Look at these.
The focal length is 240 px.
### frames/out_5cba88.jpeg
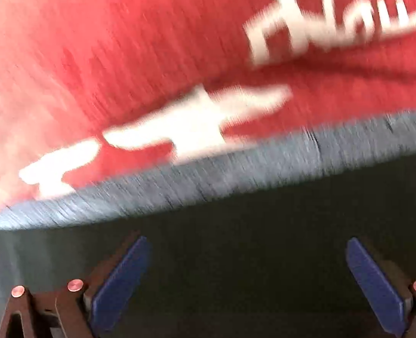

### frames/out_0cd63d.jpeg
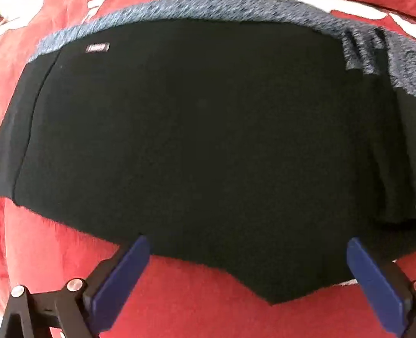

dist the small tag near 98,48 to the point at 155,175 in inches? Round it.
distance from the small tag near 98,48 to the point at 155,175 is roughly 5 inches

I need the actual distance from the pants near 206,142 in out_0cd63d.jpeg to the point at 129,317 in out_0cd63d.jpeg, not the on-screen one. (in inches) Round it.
A string stretched from the pants near 206,142 in out_0cd63d.jpeg to the point at 129,317 in out_0cd63d.jpeg would measure 5 inches.

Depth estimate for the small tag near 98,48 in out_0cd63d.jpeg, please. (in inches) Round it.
Relative to the camera, the small tag near 98,48 in out_0cd63d.jpeg sits at a depth of 6 inches.

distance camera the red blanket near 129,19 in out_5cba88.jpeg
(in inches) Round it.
Measured from the camera, the red blanket near 129,19 in out_5cba88.jpeg is 5 inches away.

